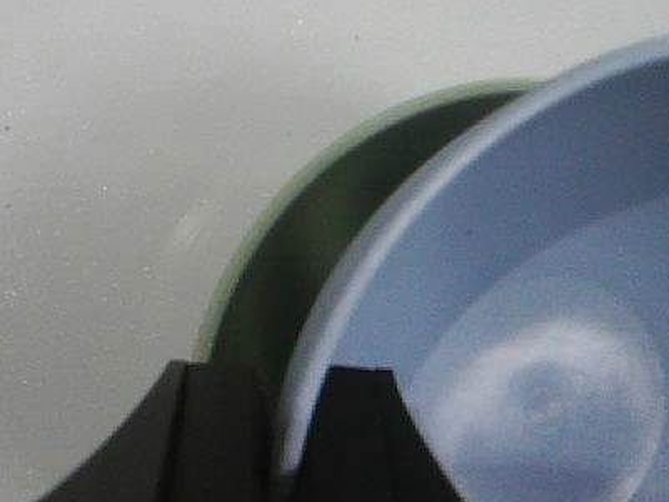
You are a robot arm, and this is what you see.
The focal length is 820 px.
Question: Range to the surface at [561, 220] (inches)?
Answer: 6.0

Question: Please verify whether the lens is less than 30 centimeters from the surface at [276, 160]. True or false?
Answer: true

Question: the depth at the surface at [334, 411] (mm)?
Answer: 104

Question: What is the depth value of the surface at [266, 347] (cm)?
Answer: 15.0

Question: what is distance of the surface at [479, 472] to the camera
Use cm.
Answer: 16.4

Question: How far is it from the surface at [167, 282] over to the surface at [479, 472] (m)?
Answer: 0.083

